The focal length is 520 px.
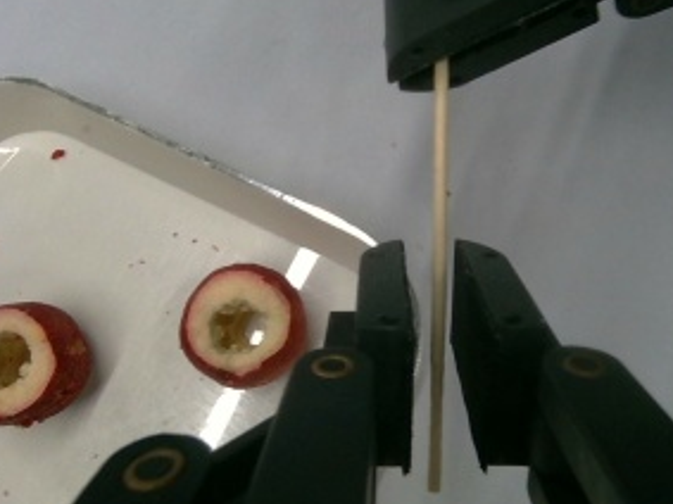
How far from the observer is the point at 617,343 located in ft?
0.45

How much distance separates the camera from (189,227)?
15.2cm

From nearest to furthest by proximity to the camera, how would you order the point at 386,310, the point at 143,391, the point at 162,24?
1. the point at 386,310
2. the point at 143,391
3. the point at 162,24

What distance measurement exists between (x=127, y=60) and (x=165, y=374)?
0.10 meters

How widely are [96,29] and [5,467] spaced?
132mm

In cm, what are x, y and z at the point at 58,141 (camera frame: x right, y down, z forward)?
(-8.2, -3.3, 16.0)

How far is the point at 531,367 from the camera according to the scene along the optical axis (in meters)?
0.07

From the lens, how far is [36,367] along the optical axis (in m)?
0.13

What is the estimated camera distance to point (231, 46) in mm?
167

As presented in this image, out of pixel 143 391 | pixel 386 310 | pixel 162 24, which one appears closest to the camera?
pixel 386 310

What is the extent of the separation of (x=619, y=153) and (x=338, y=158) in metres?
0.09

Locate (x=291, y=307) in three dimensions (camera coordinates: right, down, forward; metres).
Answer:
(-0.011, 0.014, 0.126)

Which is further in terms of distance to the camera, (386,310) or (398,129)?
(398,129)

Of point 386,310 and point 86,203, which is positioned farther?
point 86,203

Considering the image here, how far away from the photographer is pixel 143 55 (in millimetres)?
168

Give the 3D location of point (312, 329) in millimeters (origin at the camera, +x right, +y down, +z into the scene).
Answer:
(-6, 21, 143)

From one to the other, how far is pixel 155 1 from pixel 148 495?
0.16 m

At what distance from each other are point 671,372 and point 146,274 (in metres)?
0.15

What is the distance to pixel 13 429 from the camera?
0.14 m

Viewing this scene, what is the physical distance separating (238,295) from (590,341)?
0.317 ft

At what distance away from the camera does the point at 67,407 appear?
14.4cm

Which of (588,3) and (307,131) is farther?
(307,131)

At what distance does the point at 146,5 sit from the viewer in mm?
172
